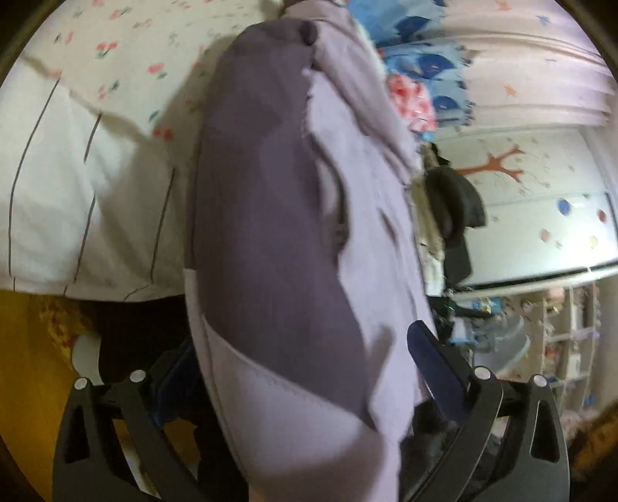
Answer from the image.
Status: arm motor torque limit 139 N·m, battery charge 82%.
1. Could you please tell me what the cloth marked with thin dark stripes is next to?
A mauve and pale lilac garment
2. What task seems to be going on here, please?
Handling clothes or fabric
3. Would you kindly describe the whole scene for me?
A wide-angle view looks past two dark gripper fingers at a long piece of mauve and pale lilac fabric. Pale cloth with thin dark stripes and cloth with small reddish prints lie to the left, with blue and pink patterned fabric at the top. A white surface with a brown branch-like decoration and some shelves can be seen in the blurry background on the right.
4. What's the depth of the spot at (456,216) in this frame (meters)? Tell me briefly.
Maybe 0.73 metres.
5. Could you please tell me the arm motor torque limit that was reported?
139 N·m
